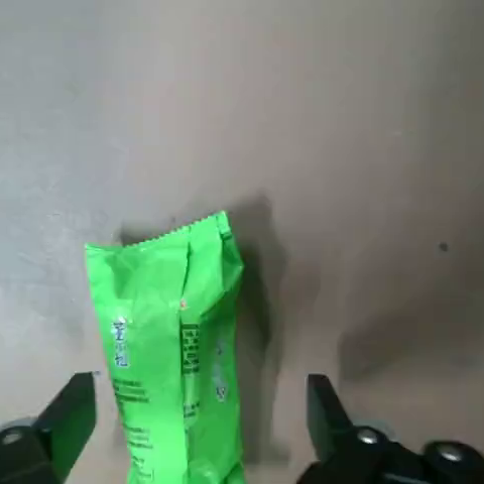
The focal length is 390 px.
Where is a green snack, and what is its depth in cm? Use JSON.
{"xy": [168, 333], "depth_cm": 12.5}
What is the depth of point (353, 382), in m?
0.161
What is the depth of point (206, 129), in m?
0.147
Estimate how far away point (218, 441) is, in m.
0.145
